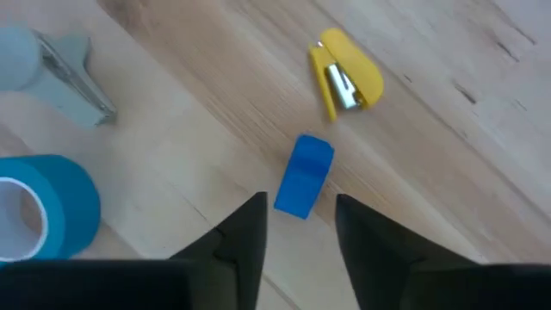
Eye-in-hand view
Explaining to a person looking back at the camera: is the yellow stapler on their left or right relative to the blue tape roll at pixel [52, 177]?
Left.
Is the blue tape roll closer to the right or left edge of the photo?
Left.
